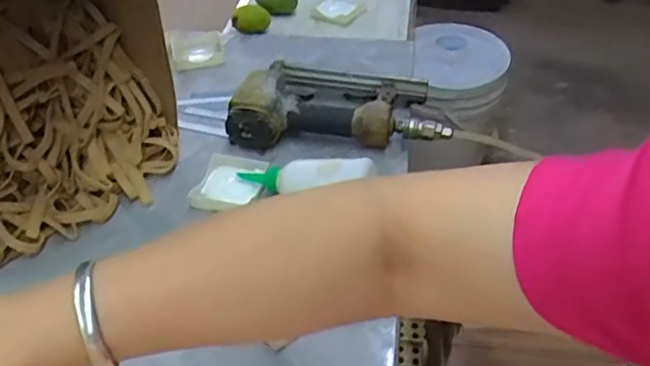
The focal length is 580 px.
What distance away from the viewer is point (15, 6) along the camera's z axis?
61.1 cm

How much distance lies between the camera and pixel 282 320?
317 millimetres

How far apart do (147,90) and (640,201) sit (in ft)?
1.881

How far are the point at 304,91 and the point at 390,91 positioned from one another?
0.111 m

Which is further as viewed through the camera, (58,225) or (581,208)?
(58,225)

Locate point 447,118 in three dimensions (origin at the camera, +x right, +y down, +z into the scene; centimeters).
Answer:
(28.8, -15.0, 137.3)

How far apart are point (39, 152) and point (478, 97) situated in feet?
3.113

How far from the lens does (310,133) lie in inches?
27.96

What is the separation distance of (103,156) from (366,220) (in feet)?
1.431

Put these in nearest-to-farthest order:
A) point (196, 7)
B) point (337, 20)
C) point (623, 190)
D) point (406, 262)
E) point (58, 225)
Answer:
point (623, 190) < point (406, 262) < point (58, 225) < point (337, 20) < point (196, 7)

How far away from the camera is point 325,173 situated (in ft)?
1.952

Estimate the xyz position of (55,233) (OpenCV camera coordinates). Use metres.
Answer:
(-0.281, 0.052, 0.609)

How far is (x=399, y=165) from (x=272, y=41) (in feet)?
1.078

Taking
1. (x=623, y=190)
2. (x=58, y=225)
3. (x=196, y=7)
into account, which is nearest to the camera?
(x=623, y=190)

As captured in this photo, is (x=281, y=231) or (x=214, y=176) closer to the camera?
(x=281, y=231)

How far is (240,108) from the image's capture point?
67.1 cm

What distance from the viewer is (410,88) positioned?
29.71 inches

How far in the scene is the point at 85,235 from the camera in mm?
621

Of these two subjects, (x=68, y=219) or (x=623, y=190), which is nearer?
(x=623, y=190)

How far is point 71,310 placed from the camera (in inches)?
11.47

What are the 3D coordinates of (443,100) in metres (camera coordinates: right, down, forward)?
(0.272, -0.188, 1.337)

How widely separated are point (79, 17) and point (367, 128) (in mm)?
337

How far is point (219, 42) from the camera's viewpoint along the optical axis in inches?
34.76
